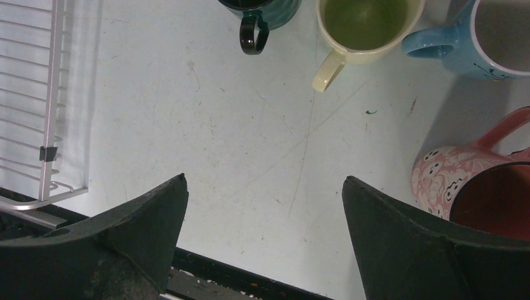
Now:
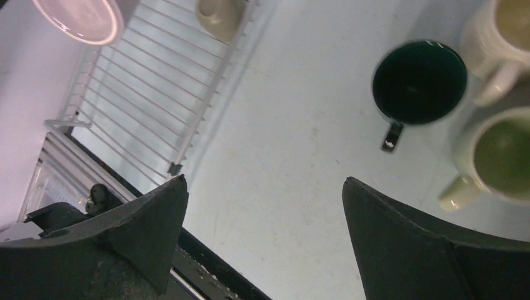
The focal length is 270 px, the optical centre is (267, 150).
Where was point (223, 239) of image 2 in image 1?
hidden
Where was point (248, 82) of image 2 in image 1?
[107, 35]
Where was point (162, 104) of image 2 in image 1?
[25, 92]
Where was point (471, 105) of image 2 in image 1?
out of view
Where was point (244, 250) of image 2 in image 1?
hidden
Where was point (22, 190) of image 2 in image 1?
out of view
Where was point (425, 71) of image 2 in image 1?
out of view
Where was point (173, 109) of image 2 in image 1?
[39, 94]
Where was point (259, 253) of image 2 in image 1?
hidden
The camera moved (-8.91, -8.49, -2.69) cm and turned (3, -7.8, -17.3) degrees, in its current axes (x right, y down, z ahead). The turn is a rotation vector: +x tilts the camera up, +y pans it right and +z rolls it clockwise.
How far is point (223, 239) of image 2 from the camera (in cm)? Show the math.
In image 1: hidden, so can't triangulate
Depth by eye ≈ 46.2 cm
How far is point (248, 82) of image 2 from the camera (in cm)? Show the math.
In image 1: (107, 35)
Lens distortion: small
With the camera's turn undone = (107, 35) rotated by (-3, 7.8, 17.3) degrees = (191, 24)
Shift in y = 24 − 82 = -58 px
Pixels from centre = 24 − 150 = -126 px
Depth = (focal length × move down − pixels from centre × move ahead) / shift = (270 × (-8.49) − (-126) × (-2.69)) / (-58) = (-2292.3 − 338.94) / (-58) = -2631.24 / (-58) = 45.4 cm
